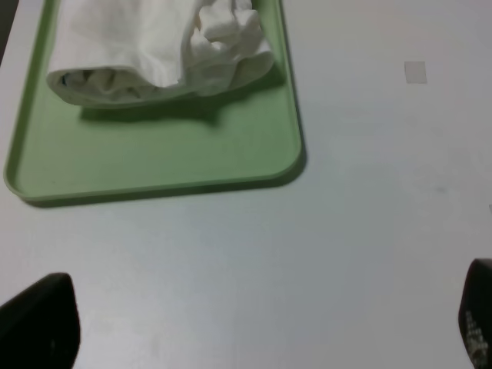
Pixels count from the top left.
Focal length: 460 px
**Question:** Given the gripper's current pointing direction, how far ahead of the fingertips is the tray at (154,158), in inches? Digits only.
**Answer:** 11.5

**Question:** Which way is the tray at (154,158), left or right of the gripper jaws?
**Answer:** left

